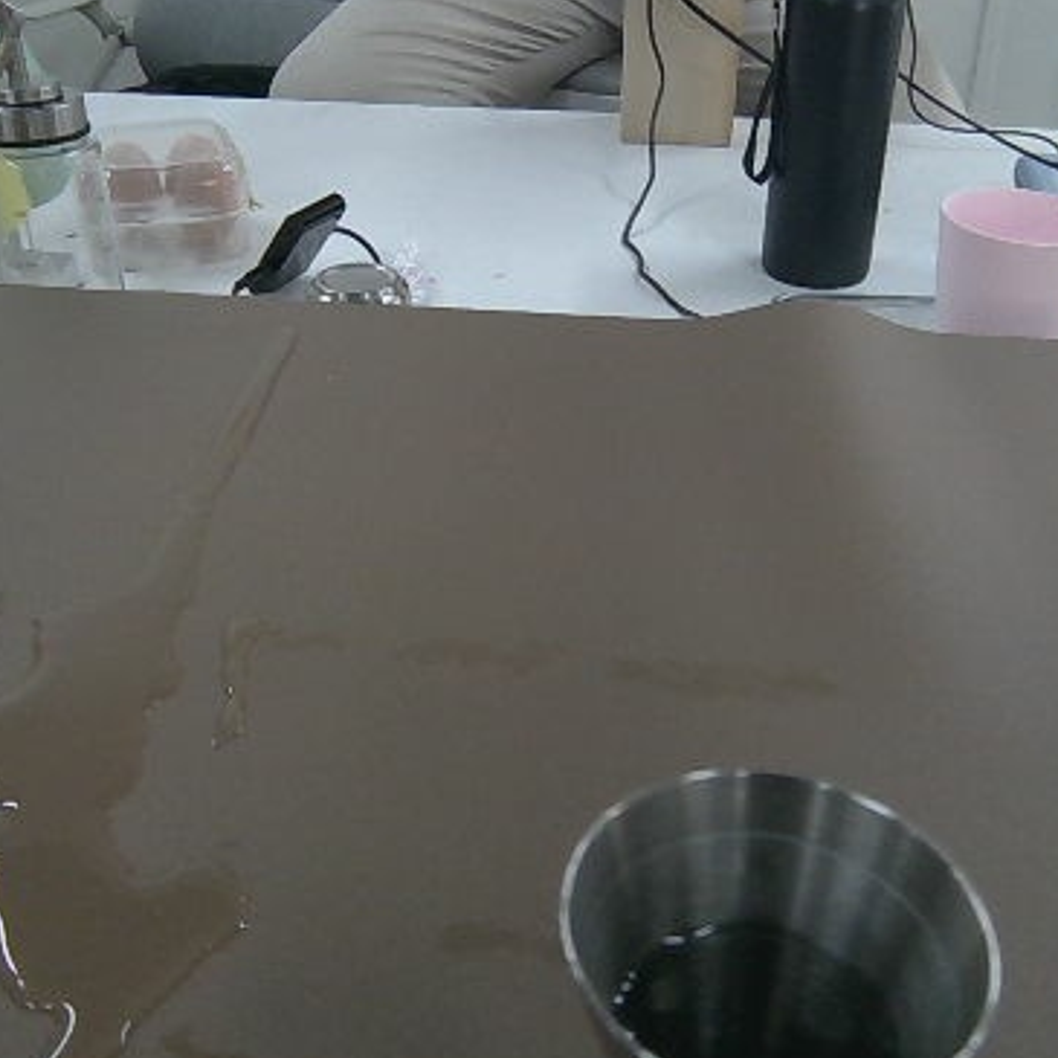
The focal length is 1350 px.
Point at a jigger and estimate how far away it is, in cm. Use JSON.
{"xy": [784, 978], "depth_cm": 16.8}
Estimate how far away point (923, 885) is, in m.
0.158
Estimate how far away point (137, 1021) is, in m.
0.271
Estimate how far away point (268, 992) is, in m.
0.277
